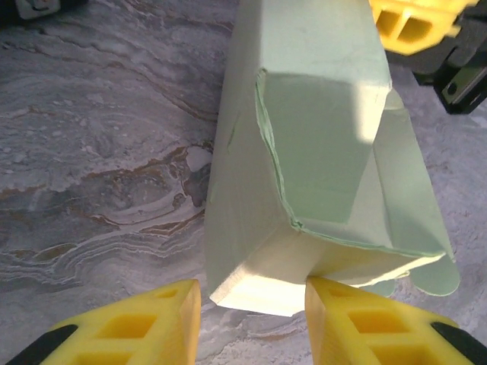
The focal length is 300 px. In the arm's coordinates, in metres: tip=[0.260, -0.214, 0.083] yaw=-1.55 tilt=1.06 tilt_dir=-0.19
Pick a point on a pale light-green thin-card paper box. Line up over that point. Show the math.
Pale light-green thin-card paper box: at (320, 192)
Going straight down, the gripper lands at: (203, 324)
Error right in the picture ≈ 0.016 m
Error up in the picture ≈ 0.030 m
Picture right, in the arm's axes = (cos(yaw), sin(yaw)) = (cos(-1.55), sin(-1.55)) = (0.021, -1.000)
Picture up, in the arm's axes = (-sin(yaw), cos(yaw)) = (1.000, 0.021)
Move = error right * picture right + error up * picture up = 0.016 * (0.021, -1.000) + 0.030 * (1.000, 0.021) = (0.030, -0.015) m
New position = tip + move = (0.260, -0.214) + (0.030, -0.015) = (0.290, -0.229) m
Distance to move = sqrt(0.030^2 + (-0.015)^2) = 0.034 m
Lined up already (within 0.02 m)? 0.034 >= 0.02, so no
